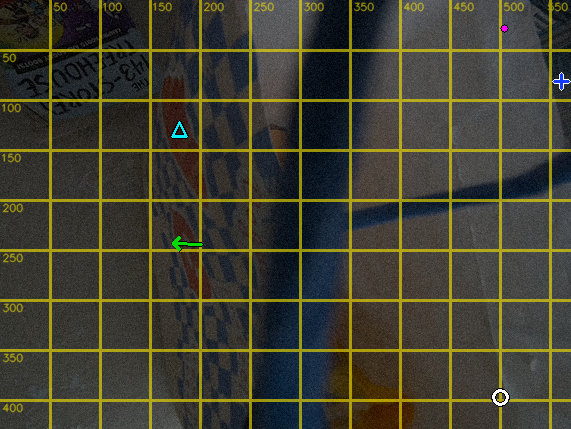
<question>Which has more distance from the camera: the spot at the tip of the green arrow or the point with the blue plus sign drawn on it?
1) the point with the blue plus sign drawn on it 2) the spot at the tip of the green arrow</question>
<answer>1</answer>
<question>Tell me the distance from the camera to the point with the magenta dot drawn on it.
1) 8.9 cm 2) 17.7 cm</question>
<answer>2</answer>
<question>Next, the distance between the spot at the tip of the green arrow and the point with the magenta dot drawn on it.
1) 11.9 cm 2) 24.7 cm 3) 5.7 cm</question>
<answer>2</answer>
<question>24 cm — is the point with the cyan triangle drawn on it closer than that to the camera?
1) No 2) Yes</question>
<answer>2</answer>
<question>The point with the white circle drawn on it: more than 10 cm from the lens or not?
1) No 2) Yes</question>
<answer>2</answer>
